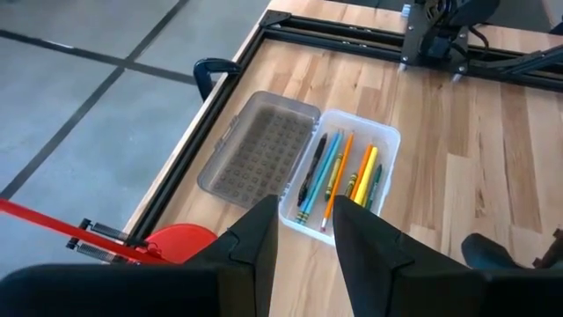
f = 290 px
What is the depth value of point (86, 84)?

roughly 78.9 inches

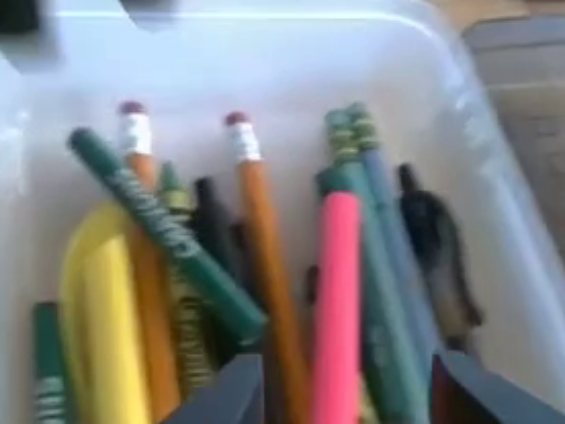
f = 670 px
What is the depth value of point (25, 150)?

roughly 7.5 inches

